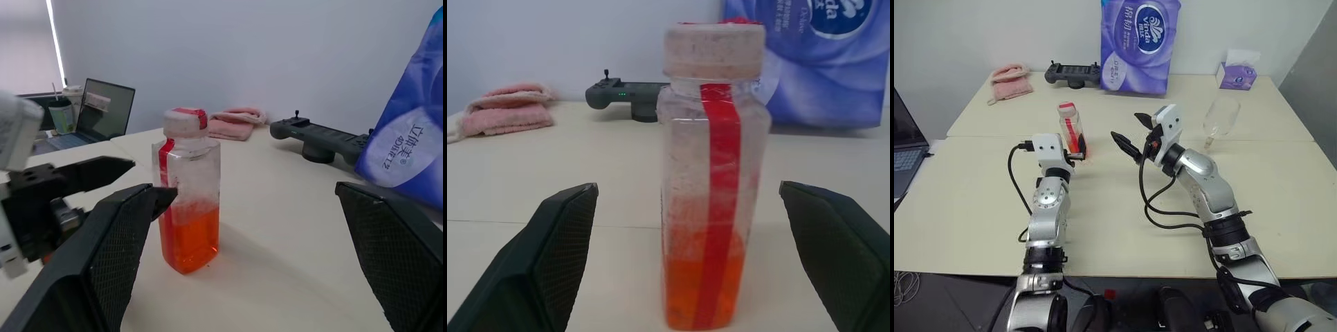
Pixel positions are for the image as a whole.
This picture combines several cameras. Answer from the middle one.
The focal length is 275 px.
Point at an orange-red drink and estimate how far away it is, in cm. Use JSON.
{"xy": [700, 291], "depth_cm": 13.5}
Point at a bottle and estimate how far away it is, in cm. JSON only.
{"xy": [713, 200], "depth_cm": 11.2}
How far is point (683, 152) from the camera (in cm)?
10.6
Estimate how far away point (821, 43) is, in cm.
37.7
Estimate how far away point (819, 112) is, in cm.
38.8
